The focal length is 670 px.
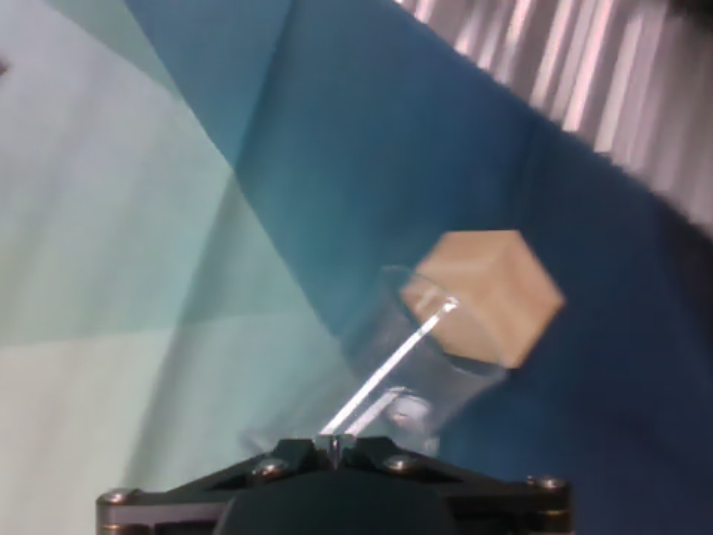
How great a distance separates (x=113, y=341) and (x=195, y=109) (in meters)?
0.13

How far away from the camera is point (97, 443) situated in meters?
0.33

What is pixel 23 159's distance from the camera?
310 mm

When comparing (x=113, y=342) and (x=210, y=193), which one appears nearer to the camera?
(x=113, y=342)

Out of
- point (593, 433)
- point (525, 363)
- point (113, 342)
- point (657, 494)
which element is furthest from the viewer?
point (657, 494)

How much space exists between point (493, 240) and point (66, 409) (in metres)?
0.25

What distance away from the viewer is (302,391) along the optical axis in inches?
15.51

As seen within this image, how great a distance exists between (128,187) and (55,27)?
8.1 centimetres

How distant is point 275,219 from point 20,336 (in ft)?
0.47

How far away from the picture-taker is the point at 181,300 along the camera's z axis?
35.4cm

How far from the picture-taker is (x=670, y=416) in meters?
0.58

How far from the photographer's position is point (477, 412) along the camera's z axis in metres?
0.47

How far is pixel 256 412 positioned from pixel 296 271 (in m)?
0.08

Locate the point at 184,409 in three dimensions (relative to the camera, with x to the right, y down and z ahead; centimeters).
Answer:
(-9.1, 7.5, 35.7)

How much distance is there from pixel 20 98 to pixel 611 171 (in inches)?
16.89

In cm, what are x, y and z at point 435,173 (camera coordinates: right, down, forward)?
(5.3, -6.3, 44.7)

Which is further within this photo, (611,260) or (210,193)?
(611,260)

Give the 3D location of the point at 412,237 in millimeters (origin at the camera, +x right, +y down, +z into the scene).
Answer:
(36, -20, 436)

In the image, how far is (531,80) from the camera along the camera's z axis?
496mm

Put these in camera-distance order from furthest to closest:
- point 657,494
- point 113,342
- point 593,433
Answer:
point 657,494 → point 593,433 → point 113,342

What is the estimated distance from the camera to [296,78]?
387mm

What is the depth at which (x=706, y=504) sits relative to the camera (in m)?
0.61

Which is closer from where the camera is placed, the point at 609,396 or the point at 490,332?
the point at 490,332
